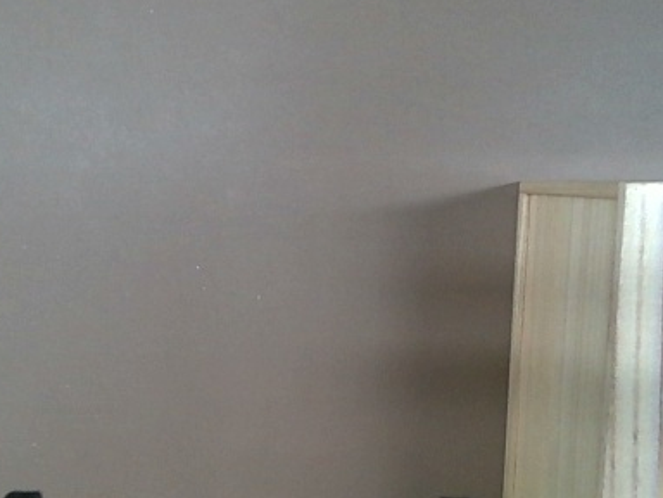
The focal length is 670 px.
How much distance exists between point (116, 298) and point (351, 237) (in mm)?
240

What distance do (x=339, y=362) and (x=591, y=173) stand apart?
0.994 feet

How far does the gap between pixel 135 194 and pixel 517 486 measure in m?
0.47

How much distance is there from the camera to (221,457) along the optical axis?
0.67 metres

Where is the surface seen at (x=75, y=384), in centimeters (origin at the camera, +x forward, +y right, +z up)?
(65.7, -26.1, -13.8)

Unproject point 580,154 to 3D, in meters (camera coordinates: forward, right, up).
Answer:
(0.660, 0.236, 0.089)

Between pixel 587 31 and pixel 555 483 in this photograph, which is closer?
pixel 555 483

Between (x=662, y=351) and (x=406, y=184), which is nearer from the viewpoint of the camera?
(x=662, y=351)

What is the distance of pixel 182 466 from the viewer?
0.67 meters

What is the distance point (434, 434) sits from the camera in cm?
67.9

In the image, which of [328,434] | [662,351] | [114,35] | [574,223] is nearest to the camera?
[662,351]

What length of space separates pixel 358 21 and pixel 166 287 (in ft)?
1.03

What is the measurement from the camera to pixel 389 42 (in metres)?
0.64

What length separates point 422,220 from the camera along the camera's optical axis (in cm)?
65.9

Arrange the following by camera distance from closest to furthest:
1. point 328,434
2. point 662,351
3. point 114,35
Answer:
point 662,351
point 114,35
point 328,434

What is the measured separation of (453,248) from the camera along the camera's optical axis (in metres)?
0.66

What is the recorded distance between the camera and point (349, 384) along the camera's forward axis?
0.67 meters

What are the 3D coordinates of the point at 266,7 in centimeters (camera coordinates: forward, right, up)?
(63.4, -6.2, 22.5)

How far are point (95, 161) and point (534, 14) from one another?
437 mm

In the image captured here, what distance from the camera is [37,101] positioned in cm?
63.1

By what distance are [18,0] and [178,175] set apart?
0.22m

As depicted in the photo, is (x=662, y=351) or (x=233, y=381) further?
(x=233, y=381)

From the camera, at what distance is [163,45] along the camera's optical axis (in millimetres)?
632
